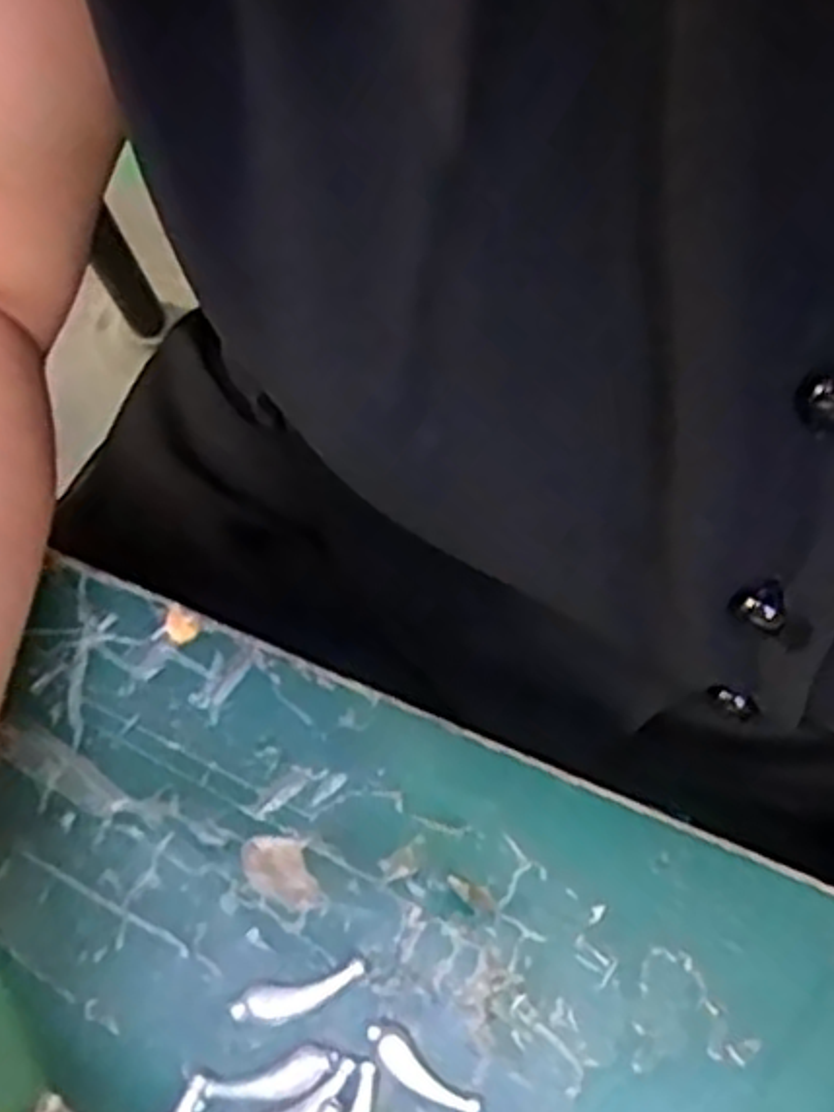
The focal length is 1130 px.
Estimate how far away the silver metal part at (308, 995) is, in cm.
26.1
